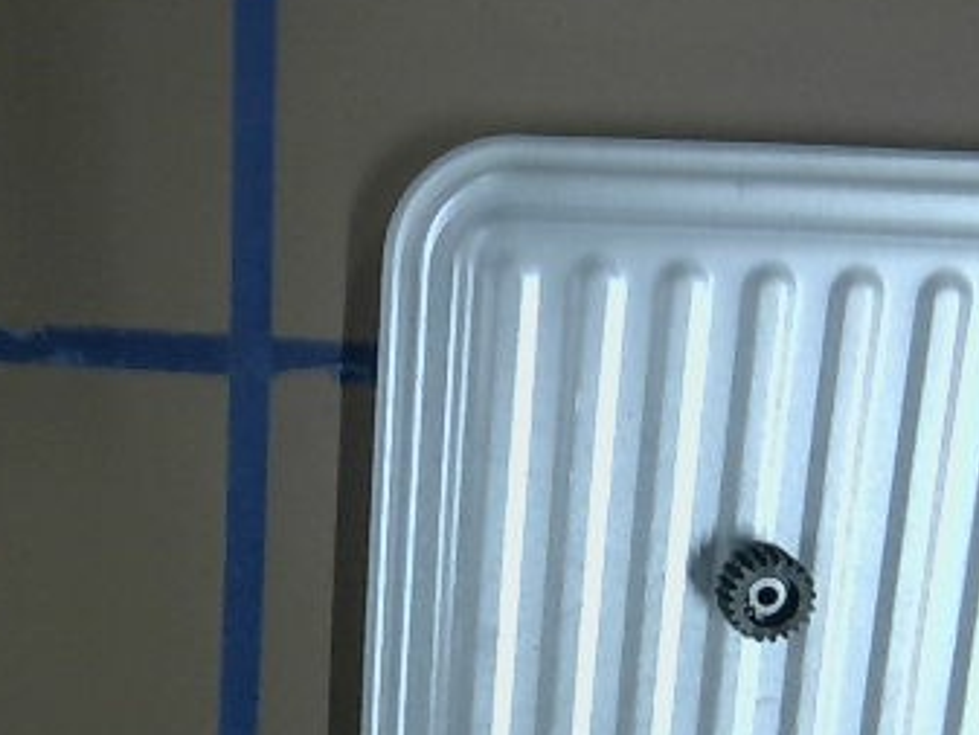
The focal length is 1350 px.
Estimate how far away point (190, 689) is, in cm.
33.9
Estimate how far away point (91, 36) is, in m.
0.31
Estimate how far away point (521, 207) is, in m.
0.31
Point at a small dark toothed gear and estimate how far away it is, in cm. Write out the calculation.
Location: (765, 585)
Opposite edges: (729, 557), (799, 626)
Size in pixels = √((799 − 729)² + (626 − 557)²) = 98 px
Physical size ≈ 2.3 cm
Distance = focal length × physical size / size in pixels = 1350 × 2.3 / 98 = 31.7 cm
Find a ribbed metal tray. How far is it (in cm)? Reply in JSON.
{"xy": [951, 379], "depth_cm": 31.5}
